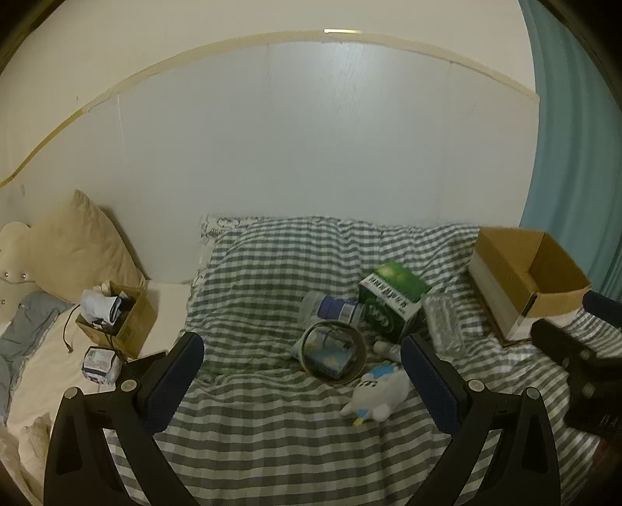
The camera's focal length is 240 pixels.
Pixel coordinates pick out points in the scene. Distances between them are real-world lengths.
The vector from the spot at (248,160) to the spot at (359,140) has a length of 236 millimeters.
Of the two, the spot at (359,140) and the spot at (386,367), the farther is the spot at (359,140).
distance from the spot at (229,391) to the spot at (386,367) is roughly 160 millimeters
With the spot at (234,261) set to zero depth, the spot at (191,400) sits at -217 millimeters.
